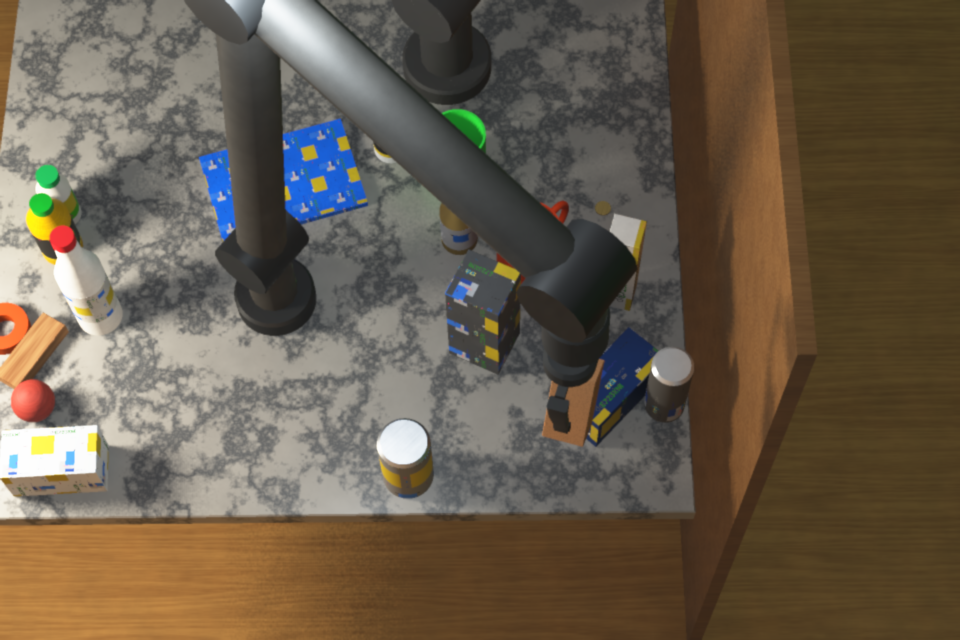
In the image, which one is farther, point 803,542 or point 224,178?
point 803,542

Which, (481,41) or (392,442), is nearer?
(392,442)

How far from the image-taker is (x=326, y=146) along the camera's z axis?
8.126ft

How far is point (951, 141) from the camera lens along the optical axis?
10.579 feet

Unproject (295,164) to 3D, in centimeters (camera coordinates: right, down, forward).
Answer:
(-25.7, -21.7, 246.5)

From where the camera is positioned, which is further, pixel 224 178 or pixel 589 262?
pixel 224 178

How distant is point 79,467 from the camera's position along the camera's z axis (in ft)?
7.27

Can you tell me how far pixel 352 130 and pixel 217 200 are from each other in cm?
21.7

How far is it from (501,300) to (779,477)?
3.144ft

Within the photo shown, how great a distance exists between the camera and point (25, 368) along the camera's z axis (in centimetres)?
232.6

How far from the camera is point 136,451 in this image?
2.30m

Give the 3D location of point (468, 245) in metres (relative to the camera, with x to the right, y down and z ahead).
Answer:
(-0.016, -0.101, 2.396)

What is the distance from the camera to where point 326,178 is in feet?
8.06

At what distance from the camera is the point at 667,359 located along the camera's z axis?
2202mm

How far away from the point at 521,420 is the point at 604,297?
64.5 cm

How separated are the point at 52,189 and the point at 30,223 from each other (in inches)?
2.24

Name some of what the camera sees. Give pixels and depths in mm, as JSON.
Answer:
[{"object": "ball", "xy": [32, 401], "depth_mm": 2275}]

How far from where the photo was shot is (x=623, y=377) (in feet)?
7.40
